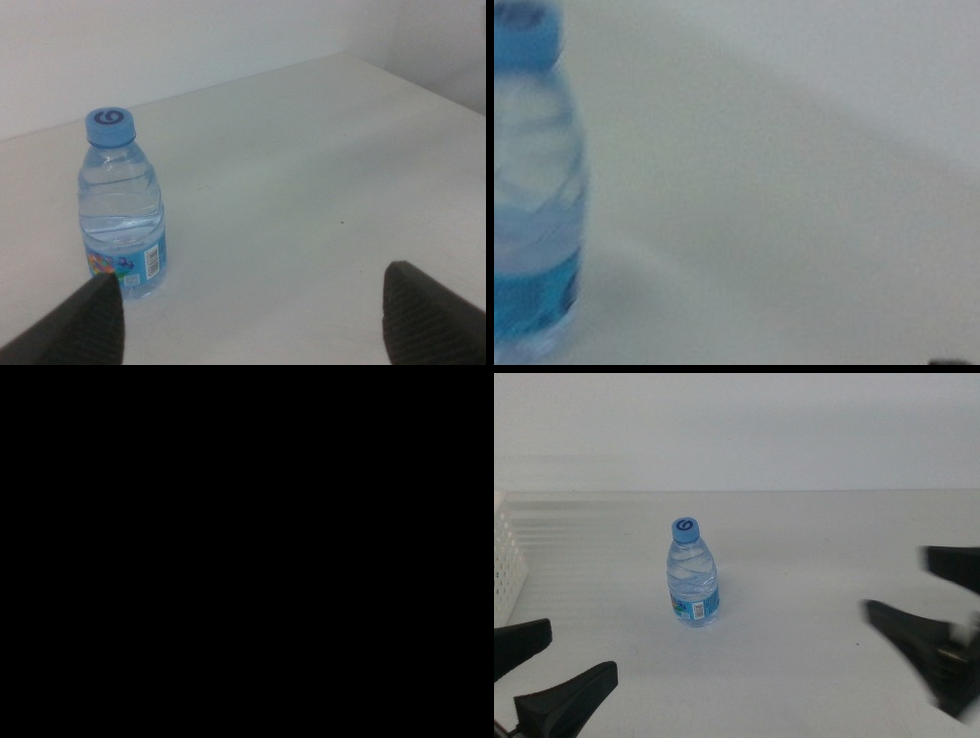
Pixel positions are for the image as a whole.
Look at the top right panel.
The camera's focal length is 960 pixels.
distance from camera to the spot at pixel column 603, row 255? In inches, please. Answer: about 19.8in
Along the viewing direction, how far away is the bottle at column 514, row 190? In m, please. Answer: about 0.358m
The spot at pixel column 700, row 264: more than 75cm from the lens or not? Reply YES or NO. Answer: NO
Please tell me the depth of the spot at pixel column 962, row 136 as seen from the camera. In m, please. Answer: about 0.606m
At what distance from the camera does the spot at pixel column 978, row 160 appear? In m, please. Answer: about 0.607m
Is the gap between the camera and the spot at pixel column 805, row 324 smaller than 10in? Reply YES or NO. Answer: NO
